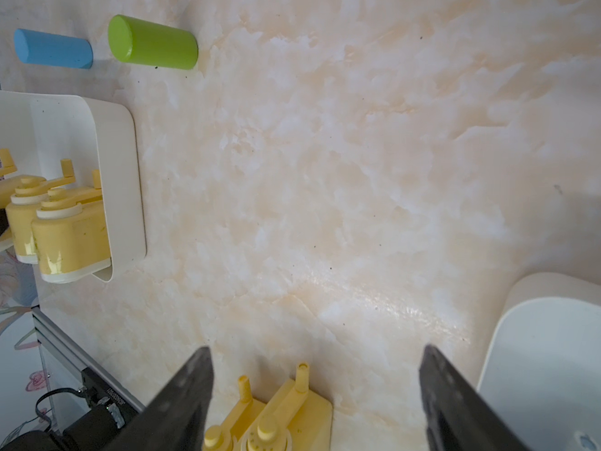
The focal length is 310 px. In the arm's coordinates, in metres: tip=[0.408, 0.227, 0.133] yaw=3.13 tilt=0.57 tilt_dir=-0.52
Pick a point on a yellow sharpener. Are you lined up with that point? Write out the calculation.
Yellow sharpener: pixel (224, 434)
Going straight down, the gripper lands at: (409, 245)
Gap right in the picture ≈ -0.129 m
Gap up in the picture ≈ -0.162 m
Picture right, in the arm's axes = (cos(yaw), sin(yaw)) = (cos(3.13), sin(3.13)) = (-1.000, 0.012)
Picture up, in the arm's axes = (-sin(yaw), cos(yaw)) = (-0.012, -1.000)
Move = gap right × picture right + gap up × picture up = -0.129 × (-1.000, 0.012) + (-0.162) × (-0.012, -1.000) = (0.131, 0.160) m
Goal = tip + move = (0.408, 0.227) + (0.131, 0.160) = (0.539, 0.387) m
Distance to move = √(0.131² + 0.160²) = 0.207 m
Lined up (within 0.02 m)? 0.207 ≥ 0.02, so no
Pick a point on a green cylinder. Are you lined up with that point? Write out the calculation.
Green cylinder: pixel (145, 43)
Going straight down, the gripper lands at: (409, 245)
Gap right in the picture ≈ -0.184 m
Gap up in the picture ≈ 0.125 m
Picture right, in the arm's axes = (cos(yaw), sin(yaw)) = (cos(3.13), sin(3.13)) = (-1.000, 0.012)
Picture up, in the arm's axes = (-sin(yaw), cos(yaw)) = (-0.012, -1.000)
Move = gap right × picture right + gap up × picture up = -0.184 × (-1.000, 0.012) + 0.125 × (-0.012, -1.000) = (0.182, -0.127) m
Goal = tip + move = (0.408, 0.227) + (0.182, -0.127) = (0.590, 0.100) m
Distance to move = √(0.182² + (-0.127)²) = 0.222 m
Lined up (within 0.02 m)? 0.222 ≥ 0.02, so no
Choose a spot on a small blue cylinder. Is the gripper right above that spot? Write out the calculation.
Small blue cylinder: pixel (45, 49)
Going straight down, the gripper lands at: (409, 245)
Gap right in the picture ≈ -0.354 m
Gap up in the picture ≈ 0.141 m
Picture right, in the arm's axes = (cos(yaw), sin(yaw)) = (cos(3.13), sin(3.13)) = (-1.000, 0.012)
Picture up, in the arm's axes = (-sin(yaw), cos(yaw)) = (-0.012, -1.000)
Move = gap right × picture right + gap up × picture up = -0.354 × (-1.000, 0.012) + 0.141 × (-0.012, -1.000) = (0.352, -0.145) m
Goal = tip + move = (0.408, 0.227) + (0.352, -0.145) = (0.760, 0.082) m
Distance to move = √(0.352² + (-0.145)²) = 0.381 m
Lined up (within 0.02 m)? 0.381 ≥ 0.02, so no
